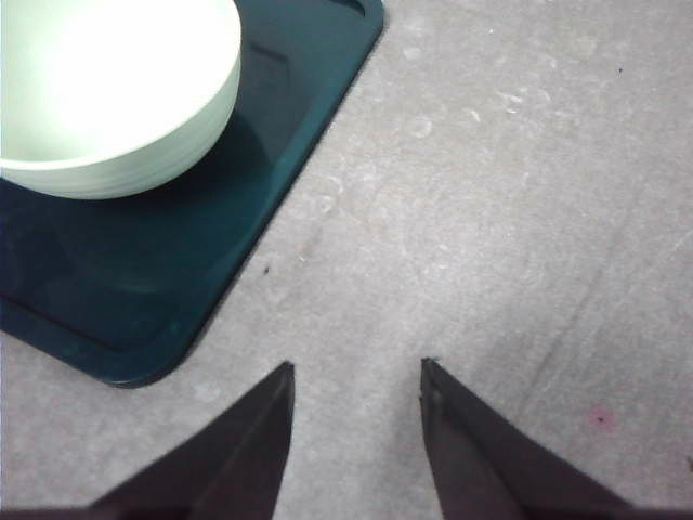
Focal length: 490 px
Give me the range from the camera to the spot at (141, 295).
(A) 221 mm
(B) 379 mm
(A)
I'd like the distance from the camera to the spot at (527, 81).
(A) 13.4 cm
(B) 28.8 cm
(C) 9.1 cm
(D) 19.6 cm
(B)
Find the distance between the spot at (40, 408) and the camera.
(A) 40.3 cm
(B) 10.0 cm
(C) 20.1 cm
(C)
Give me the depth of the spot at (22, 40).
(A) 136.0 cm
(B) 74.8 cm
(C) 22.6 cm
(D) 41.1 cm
(C)
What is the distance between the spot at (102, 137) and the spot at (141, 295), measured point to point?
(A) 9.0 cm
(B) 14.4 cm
(A)
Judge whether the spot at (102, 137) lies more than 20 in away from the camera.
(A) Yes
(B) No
(B)
